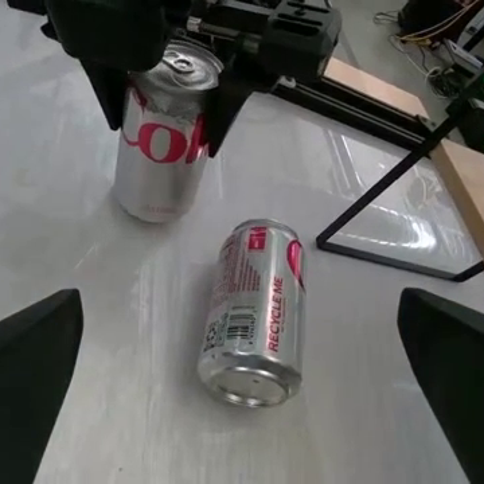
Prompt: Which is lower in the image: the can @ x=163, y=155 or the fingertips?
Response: In the image, the fingertips appear lower than the can @ x=163, y=155.

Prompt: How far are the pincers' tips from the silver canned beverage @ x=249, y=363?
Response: Around 0.150 metres to the silver canned beverage @ x=249, y=363.

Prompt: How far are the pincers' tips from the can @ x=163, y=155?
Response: Around 0.193 metres to the can @ x=163, y=155.

